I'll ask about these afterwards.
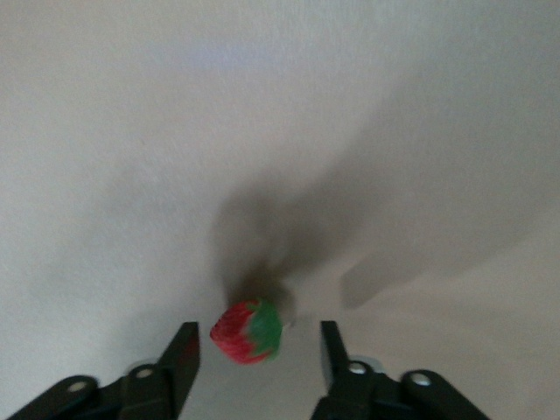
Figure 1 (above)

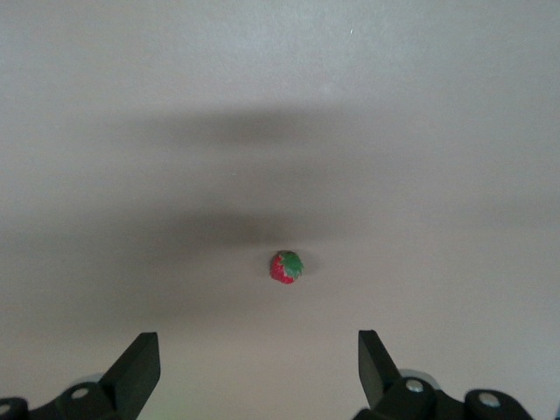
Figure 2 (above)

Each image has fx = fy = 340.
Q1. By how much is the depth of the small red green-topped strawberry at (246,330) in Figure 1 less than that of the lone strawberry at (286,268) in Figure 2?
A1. 20.2 cm

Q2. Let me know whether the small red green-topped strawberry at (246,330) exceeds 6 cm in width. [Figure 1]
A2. Nope

